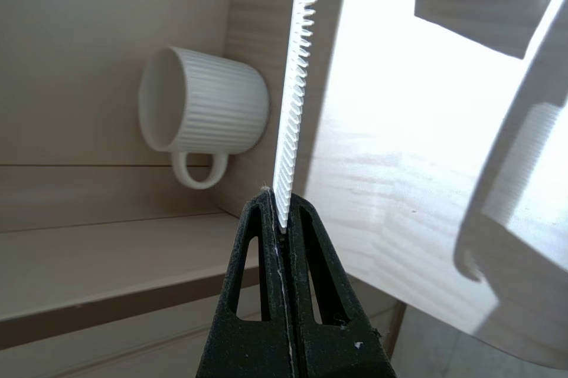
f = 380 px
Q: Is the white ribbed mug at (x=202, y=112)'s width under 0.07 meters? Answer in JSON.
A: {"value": false}
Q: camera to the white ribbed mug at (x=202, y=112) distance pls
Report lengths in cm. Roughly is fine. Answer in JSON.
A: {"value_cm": 33}
